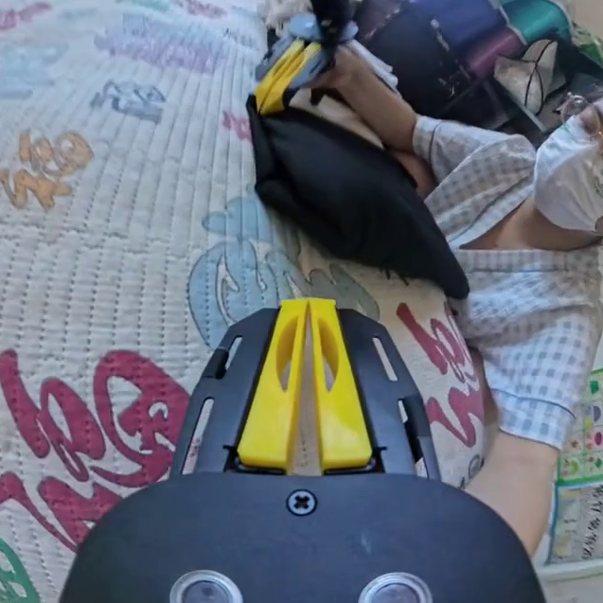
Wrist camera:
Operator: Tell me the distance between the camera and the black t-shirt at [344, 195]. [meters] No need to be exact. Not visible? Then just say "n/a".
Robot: 0.21 metres, roughly.
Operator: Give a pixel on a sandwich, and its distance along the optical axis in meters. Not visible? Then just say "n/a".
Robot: n/a
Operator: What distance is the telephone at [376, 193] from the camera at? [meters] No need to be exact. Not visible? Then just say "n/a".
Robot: n/a
